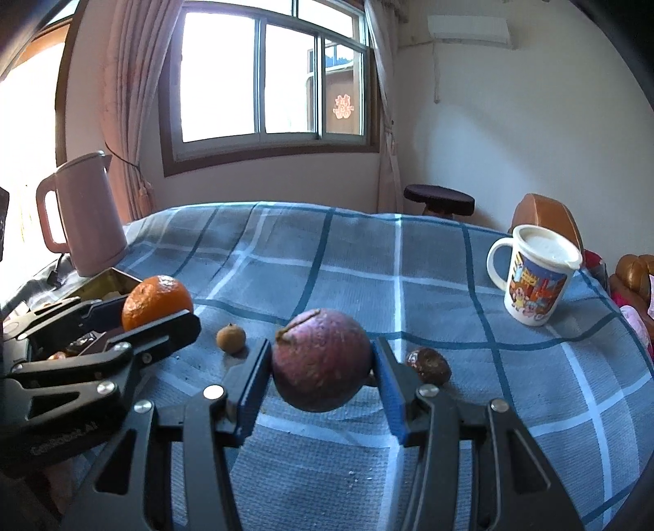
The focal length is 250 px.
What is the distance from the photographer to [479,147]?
5.502 feet

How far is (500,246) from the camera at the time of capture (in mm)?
247

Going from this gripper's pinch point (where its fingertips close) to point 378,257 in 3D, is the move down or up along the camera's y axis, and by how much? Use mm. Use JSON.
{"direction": "up", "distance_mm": 66}

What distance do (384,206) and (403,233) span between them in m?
2.198

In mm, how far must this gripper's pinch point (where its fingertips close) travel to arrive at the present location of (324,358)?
35

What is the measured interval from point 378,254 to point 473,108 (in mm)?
2318

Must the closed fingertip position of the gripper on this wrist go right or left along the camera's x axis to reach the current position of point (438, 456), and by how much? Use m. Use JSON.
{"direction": "right", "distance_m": 0.029}

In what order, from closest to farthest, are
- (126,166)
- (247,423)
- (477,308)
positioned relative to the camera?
(247,423) → (477,308) → (126,166)

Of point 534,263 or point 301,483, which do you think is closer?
point 301,483

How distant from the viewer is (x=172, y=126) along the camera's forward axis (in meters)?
0.886

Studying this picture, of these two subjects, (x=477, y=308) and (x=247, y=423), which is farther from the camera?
(x=477, y=308)

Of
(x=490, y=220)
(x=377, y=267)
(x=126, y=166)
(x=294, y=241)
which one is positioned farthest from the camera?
(x=490, y=220)

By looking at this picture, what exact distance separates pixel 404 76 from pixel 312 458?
285.2 cm

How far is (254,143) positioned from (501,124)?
6.690 ft

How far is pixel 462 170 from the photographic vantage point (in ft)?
6.231

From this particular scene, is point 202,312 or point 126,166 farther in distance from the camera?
point 126,166

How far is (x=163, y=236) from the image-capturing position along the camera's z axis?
398 mm

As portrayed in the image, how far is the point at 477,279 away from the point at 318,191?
163.6 cm

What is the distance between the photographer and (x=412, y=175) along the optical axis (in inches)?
89.85

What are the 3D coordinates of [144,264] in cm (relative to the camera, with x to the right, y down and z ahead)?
(-29.5, -2.5, 34.7)

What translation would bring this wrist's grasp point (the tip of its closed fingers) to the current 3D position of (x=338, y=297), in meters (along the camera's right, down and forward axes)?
(0.020, -0.017, 0.148)

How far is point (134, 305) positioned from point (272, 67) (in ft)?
5.761

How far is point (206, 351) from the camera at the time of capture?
0.205 meters

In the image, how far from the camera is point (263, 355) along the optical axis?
103 millimetres

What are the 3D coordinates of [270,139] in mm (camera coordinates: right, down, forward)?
(-307, -884, 1376)

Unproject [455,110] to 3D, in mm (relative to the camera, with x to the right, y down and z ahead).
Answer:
(1249, -1552, 1657)

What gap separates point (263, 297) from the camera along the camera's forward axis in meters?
0.273
